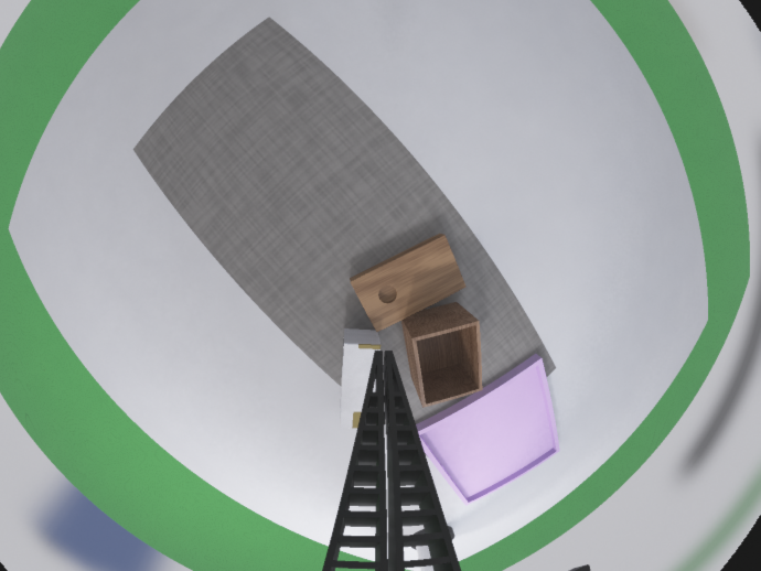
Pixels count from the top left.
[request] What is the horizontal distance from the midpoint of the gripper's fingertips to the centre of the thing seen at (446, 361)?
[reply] approximately 10.3 centimetres
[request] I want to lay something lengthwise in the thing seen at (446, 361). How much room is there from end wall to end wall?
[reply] approximately 7.2 centimetres
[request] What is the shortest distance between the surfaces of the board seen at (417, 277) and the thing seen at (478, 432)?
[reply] approximately 14.4 centimetres
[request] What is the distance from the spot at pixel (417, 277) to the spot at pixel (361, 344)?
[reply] approximately 8.3 centimetres
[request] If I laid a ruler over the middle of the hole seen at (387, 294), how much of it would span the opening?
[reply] approximately 1.8 centimetres
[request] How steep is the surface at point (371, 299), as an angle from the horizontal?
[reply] approximately 0°
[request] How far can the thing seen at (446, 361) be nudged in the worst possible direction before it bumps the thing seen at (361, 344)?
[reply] approximately 2.7 centimetres
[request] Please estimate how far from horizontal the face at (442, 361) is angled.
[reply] approximately 1°
